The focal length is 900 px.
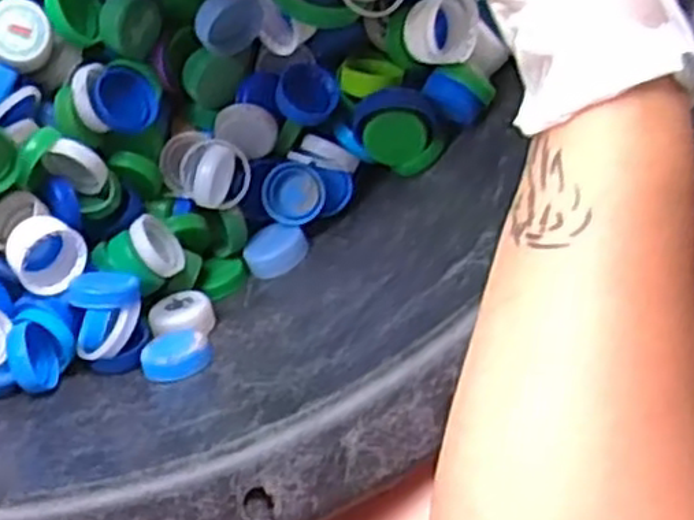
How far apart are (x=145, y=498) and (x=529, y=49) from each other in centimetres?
18.9

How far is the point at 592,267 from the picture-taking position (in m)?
0.266

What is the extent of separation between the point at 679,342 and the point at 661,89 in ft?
0.243

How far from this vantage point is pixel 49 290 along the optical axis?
1.296 ft

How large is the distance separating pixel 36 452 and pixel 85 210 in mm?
126

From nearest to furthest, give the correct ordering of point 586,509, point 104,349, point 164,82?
point 586,509
point 104,349
point 164,82

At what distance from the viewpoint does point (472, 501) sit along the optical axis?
267 mm

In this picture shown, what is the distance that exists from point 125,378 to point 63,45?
15.7 centimetres

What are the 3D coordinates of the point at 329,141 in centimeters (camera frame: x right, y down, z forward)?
(-1.0, -6.1, 45.8)

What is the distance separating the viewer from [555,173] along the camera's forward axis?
0.277m

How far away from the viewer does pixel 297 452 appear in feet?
0.981

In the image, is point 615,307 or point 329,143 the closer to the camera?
point 615,307

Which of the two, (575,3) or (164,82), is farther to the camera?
(164,82)

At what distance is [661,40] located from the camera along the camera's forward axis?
0.271 metres

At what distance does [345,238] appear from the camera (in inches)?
17.70

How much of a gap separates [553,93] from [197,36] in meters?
0.199

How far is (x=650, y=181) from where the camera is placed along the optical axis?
268mm

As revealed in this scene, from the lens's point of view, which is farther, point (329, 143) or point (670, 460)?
point (329, 143)

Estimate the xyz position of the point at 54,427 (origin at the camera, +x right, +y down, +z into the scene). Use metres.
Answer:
(-0.118, 0.067, 0.353)

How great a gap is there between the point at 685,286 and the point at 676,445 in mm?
47

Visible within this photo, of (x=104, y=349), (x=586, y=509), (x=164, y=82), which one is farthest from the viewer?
(x=164, y=82)

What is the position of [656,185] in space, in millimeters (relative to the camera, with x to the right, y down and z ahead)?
(89, -22, 269)

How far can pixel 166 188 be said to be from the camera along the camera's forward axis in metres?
0.446
